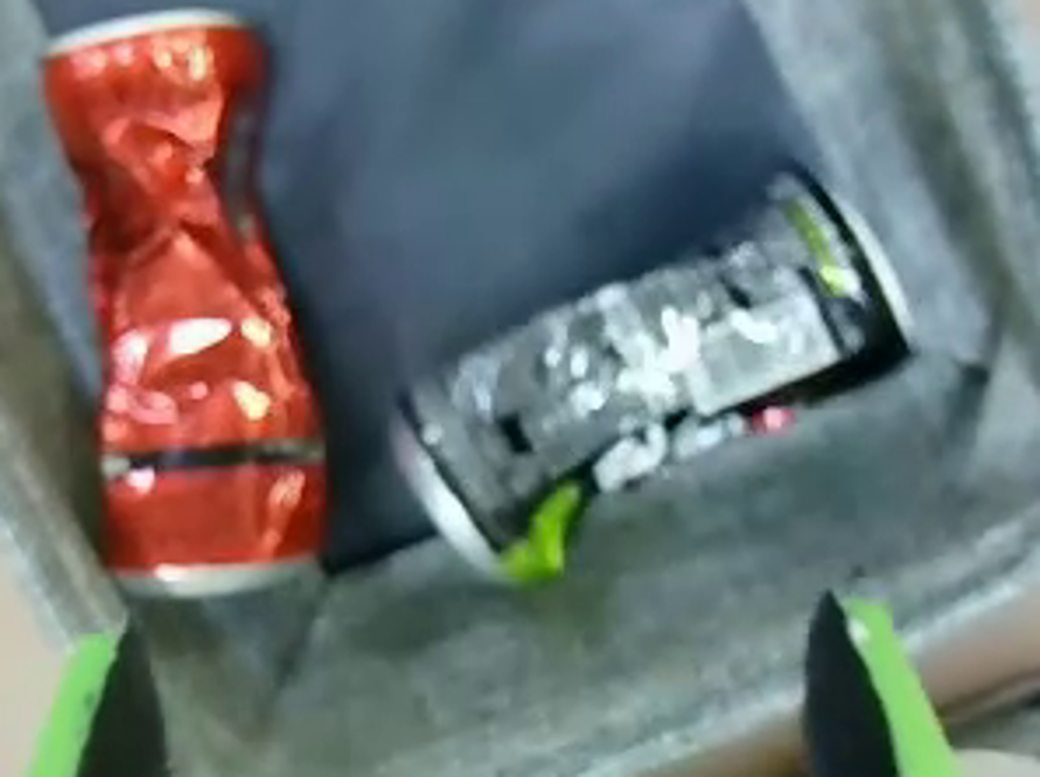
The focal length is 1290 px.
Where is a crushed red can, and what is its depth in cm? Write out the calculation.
Pixel: (187, 299)
Edges: (95, 314), (286, 290)
Size in the image = √((286 − 95)² + (314 − 290)²) = 193 px
Physical size ≈ 4.2 cm
Depth = focal length × physical size ÷ size in the image = 1290 × 4.2 ÷ 193 = 28.1 cm
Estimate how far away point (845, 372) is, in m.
0.281
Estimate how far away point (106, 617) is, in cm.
26.9
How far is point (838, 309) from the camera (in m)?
0.273
